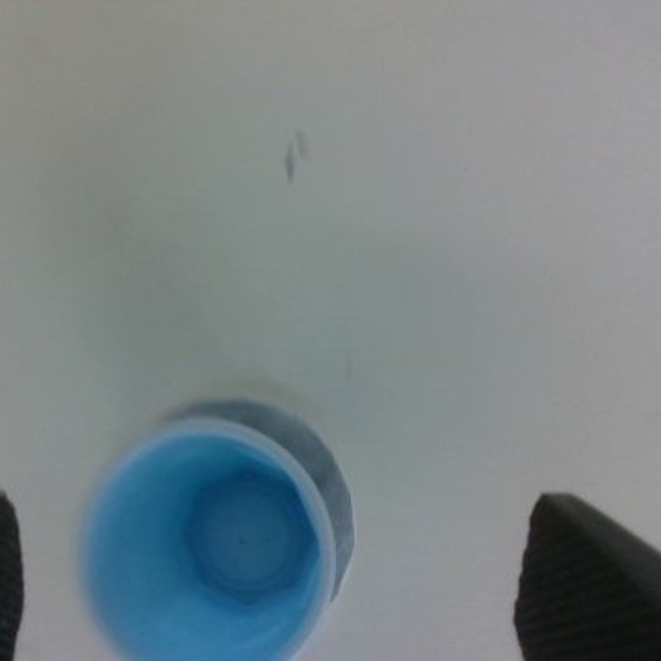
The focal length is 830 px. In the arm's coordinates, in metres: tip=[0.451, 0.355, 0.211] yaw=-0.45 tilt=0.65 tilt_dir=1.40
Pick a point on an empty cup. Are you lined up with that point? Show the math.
Empty cup: pixel (212, 562)
Going straight down, the gripper lands at: (350, 564)
Offset right in the picture ≈ -0.048 m
Offset up in the picture ≈ 0.001 m
Picture right, in the arm's axes = (cos(yaw), sin(yaw)) = (cos(-0.45), sin(-0.45)) = (0.900, -0.435)
Picture up, in the arm's axes = (-sin(yaw), cos(yaw)) = (0.435, 0.900)
Move = offset right × picture right + offset up × picture up = -0.048 × (0.900, -0.435) + 0.001 × (0.435, 0.900) = (-0.043, 0.022) m
Target = tip + move = (0.451, 0.355) + (-0.043, 0.022) = (0.408, 0.377) m
Distance to move = √((-0.043)² + 0.022²) = 0.048 m
Lined up (within 0.02 m)? 0.048 ≥ 0.02, so no
